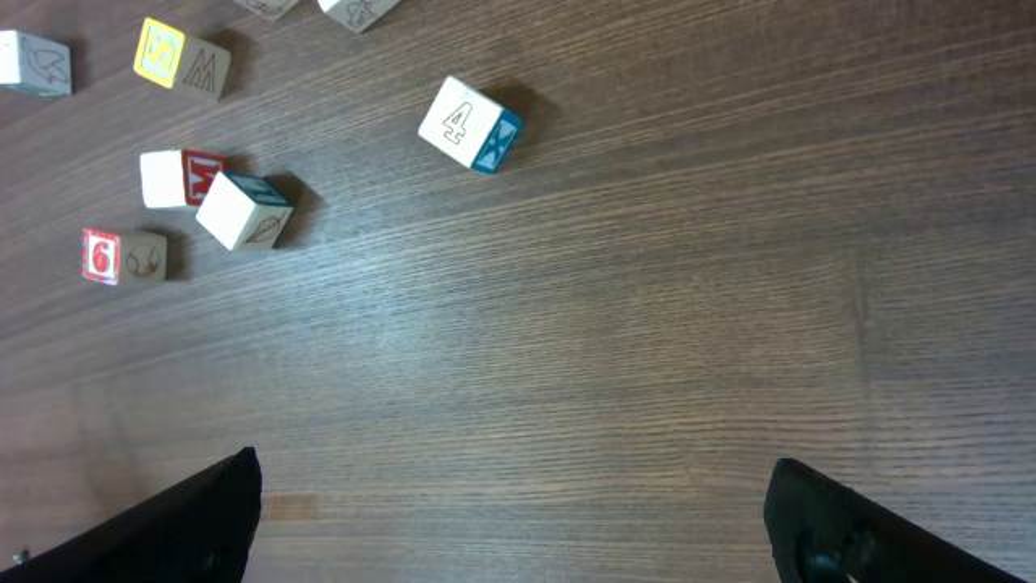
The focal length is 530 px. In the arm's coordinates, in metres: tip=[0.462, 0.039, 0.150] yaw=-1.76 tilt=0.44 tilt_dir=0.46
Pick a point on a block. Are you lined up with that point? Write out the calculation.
Block: pixel (470, 127)
Going straight down, the gripper lands at: (608, 337)
Error right in the picture ≈ -0.058 m
Error up in the picture ≈ 0.095 m
Picture right, in the arm's axes = (cos(yaw), sin(yaw)) = (cos(-1.76), sin(-1.76)) = (-0.188, -0.982)
Picture up, in the arm's axes = (-sin(yaw), cos(yaw)) = (0.982, -0.188)
Move = error right × picture right + error up × picture up = -0.058 × (-0.188, -0.982) + 0.095 × (0.982, -0.188) = (0.104, 0.039) m
Goal = tip + move = (0.462, 0.039) + (0.104, 0.039) = (0.566, 0.078) m
Length of the move = √(0.104² + 0.039²) = 0.111 m
Lined up (within 0.02 m)? 0.111 ≥ 0.02, so no
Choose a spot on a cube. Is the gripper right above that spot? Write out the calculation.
Cube: pixel (34, 57)
Going straight down, the gripper lands at: (608, 337)
Error right in the picture ≈ -0.345 m
Error up in the picture ≈ 0.157 m
Picture right, in the arm's axes = (cos(yaw), sin(yaw)) = (cos(-1.76), sin(-1.76)) = (-0.188, -0.982)
Picture up, in the arm's axes = (-sin(yaw), cos(yaw)) = (0.982, -0.188)
Move = error right × picture right + error up × picture up = -0.345 × (-0.188, -0.982) + 0.157 × (0.982, -0.188) = (0.219, 0.309) m
Goal = tip + move = (0.462, 0.039) + (0.219, 0.309) = (0.681, 0.348) m
Length of the move = √(0.219² + 0.309²) = 0.379 m
Lined up (within 0.02 m)? 0.379 ≥ 0.02, so no
